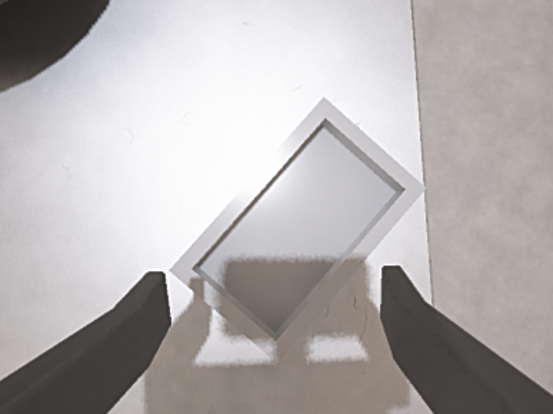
camera to the tray at (x=297, y=230) distance pls
I need it in centimeters. Leave out the unit. 21.4
camera to the point at (x=217, y=6) distance pls
I need it in centimeters. Leave out the unit. 21.9
camera to the point at (x=112, y=177) distance pls
I need it in centimeters. Leave out the unit. 21.6
camera to the point at (x=27, y=73) distance pls
I need it in centimeters. Leave out the unit. 21.6
camera to the point at (x=195, y=290) distance pls
I need it in centimeters. Leave out the unit. 19.9
camera to the point at (x=449, y=92) distance pls
I need it in centimeters. Leave out the unit. 96.8
